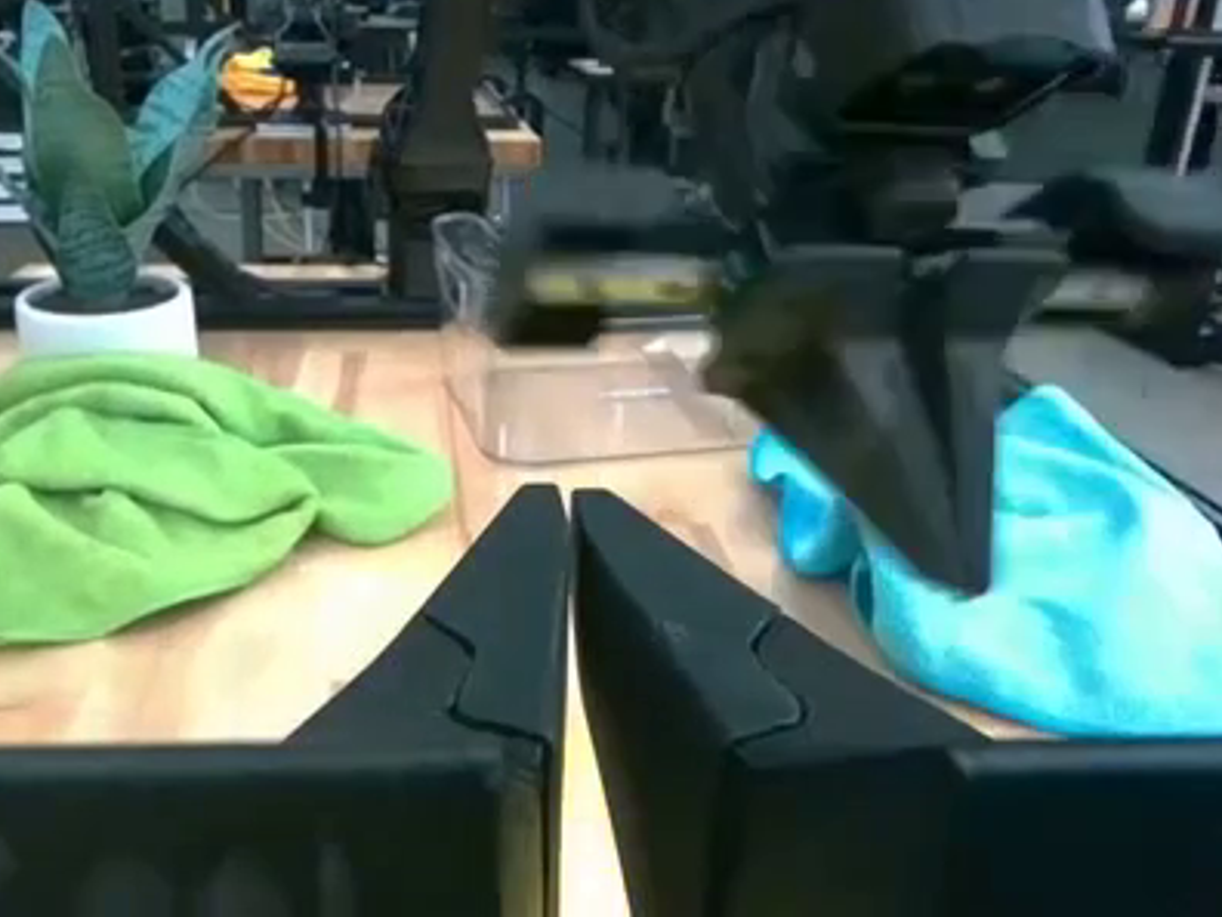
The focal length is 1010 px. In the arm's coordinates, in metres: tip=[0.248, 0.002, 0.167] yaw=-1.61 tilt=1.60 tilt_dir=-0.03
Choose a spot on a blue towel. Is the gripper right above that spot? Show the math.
Blue towel: pixel (1112, 643)
Spot straight below the gripper: below the picture
Offset right in the picture ≈ 0.226 m
Offset up in the picture ≈ 0.226 m
Picture right, in the arm's axes = (cos(yaw), sin(yaw)) = (cos(-1.61), sin(-1.61)) = (-0.039, -0.999)
Picture up, in the arm's axes = (-sin(yaw), cos(yaw)) = (0.999, -0.039)
Move = offset right × picture right + offset up × picture up = 0.226 × (-0.039, -0.999) + 0.226 × (0.999, -0.039) = (0.217, -0.235) m
New position = tip + move = (0.248, 0.002) + (0.217, -0.235) = (0.465, -0.233) m
Distance to move = √(0.217² + (-0.235)²) = 0.320 m
Lined up (within 0.02 m)? 0.320 ≥ 0.02, so no
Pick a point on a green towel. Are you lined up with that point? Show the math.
Green towel: pixel (146, 470)
Spot straight below the gripper: below the picture
Offset right in the picture ≈ -0.161 m
Offset up in the picture ≈ 0.300 m
Picture right, in the arm's axes = (cos(yaw), sin(yaw)) = (cos(-1.61), sin(-1.61)) = (-0.039, -0.999)
Picture up, in the arm's axes = (-sin(yaw), cos(yaw)) = (0.999, -0.039)
Move = offset right × picture right + offset up × picture up = -0.161 × (-0.039, -0.999) + 0.300 × (0.999, -0.039) = (0.306, 0.149) m
New position = tip + move = (0.248, 0.002) + (0.306, 0.149) = (0.554, 0.151) m
Distance to move = √(0.306² + 0.149²) = 0.340 m
Lined up (within 0.02 m)? 0.340 ≥ 0.02, so no
